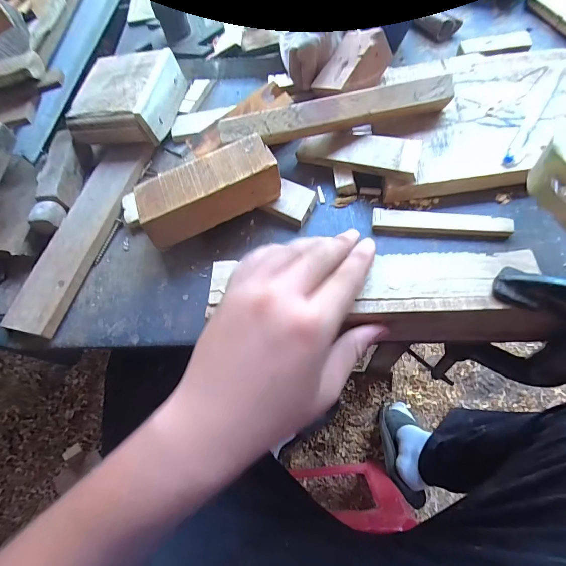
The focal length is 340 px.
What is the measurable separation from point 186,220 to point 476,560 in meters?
0.420

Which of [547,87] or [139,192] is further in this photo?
[547,87]

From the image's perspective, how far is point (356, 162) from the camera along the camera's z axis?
0.297 m

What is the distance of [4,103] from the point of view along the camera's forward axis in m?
0.324

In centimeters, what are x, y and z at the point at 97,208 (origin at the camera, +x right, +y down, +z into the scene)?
(-18.1, -7.2, 32.8)

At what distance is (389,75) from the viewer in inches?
13.55

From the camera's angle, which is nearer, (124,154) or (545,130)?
(545,130)

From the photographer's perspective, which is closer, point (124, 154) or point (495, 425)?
point (124, 154)

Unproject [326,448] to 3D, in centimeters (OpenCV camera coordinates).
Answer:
(11.2, 42.6, 87.0)

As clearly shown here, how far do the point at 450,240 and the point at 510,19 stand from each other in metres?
0.317

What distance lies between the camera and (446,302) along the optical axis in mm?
214

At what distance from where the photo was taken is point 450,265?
0.226 meters

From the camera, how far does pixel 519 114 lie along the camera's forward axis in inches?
11.88

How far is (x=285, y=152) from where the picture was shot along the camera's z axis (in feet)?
1.125

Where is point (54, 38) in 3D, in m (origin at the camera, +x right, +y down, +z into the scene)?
(-0.307, -0.328, 0.452)

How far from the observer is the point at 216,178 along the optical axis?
0.273 meters

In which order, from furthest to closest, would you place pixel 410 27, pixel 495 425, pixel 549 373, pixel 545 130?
pixel 495 425 > pixel 410 27 > pixel 545 130 > pixel 549 373

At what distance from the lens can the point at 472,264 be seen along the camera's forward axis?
0.738 feet

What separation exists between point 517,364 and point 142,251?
1.109 ft

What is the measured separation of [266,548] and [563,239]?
0.369 m

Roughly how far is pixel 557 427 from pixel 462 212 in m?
0.320

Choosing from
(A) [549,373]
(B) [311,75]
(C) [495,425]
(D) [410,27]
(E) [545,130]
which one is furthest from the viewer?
(C) [495,425]

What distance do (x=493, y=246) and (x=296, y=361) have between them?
0.211 m
